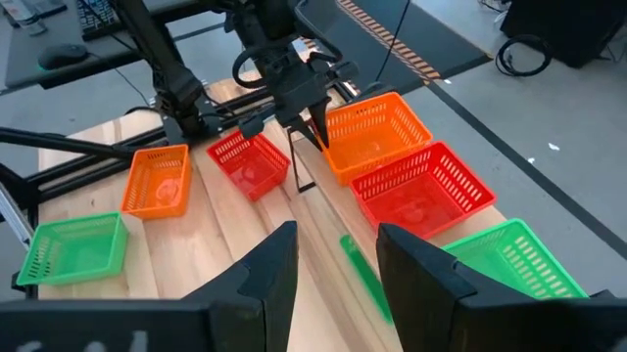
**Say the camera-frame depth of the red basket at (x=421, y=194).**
48.6 centimeters

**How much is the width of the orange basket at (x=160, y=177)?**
12.5 centimeters

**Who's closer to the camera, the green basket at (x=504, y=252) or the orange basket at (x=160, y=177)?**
The green basket

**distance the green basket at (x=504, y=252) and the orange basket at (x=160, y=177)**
65.7 centimeters

